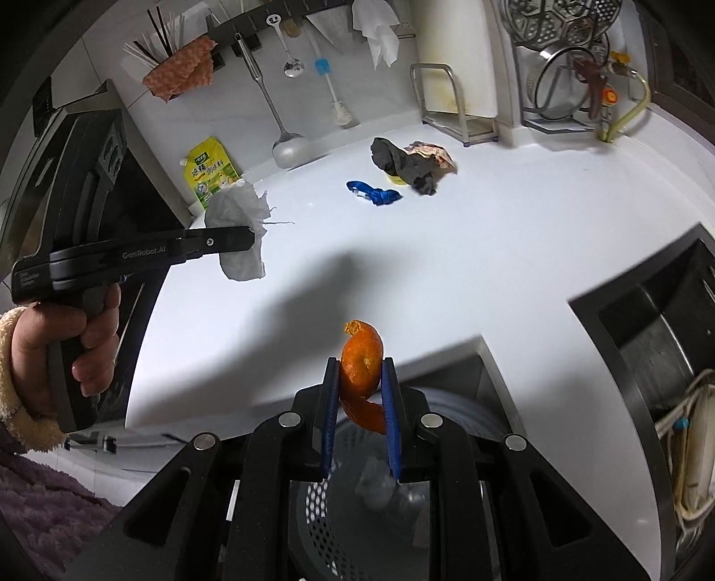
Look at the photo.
**Question:** please estimate depth for the spot at pixel (329, 416)
Report lengths in inches. Leave out the unit.
**Answer:** 3.3

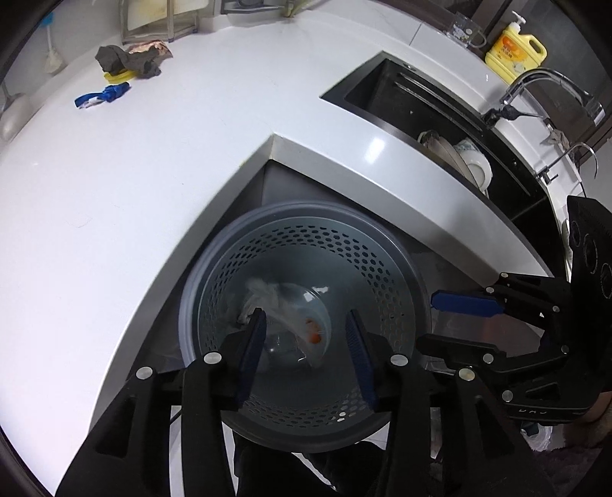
**Question:** please estimate depth for the spot at pixel (204, 267)
Report lengths in inches. Leave out the unit.
**Answer:** 7.9

